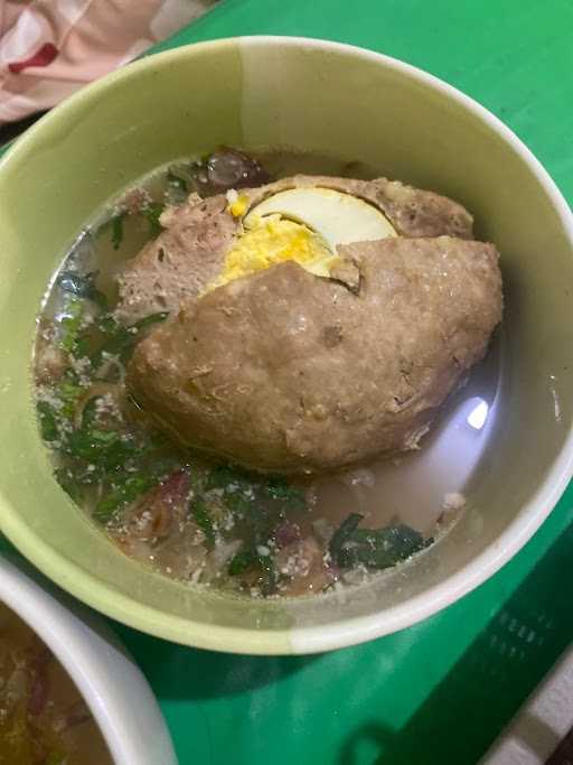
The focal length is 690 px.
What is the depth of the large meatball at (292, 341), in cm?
14.8
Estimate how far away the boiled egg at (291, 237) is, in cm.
16.4
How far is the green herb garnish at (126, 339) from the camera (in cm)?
17.7
